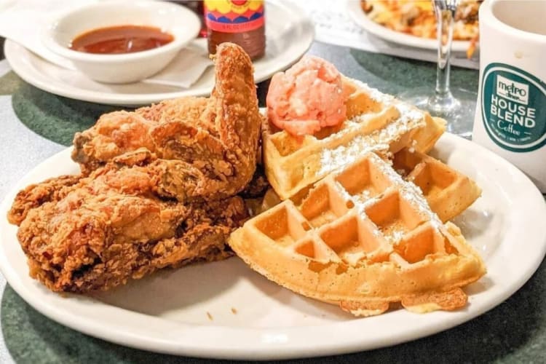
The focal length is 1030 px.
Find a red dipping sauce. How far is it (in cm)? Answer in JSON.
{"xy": [121, 39], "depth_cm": 81.6}
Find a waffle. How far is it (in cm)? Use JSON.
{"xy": [362, 244], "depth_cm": 55.0}
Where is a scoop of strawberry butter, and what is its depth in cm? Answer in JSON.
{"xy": [306, 97], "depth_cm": 58.2}
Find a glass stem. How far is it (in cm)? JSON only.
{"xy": [443, 49], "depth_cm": 73.7}
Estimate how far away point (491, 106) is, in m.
0.626
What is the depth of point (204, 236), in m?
0.552
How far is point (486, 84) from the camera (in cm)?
62.5
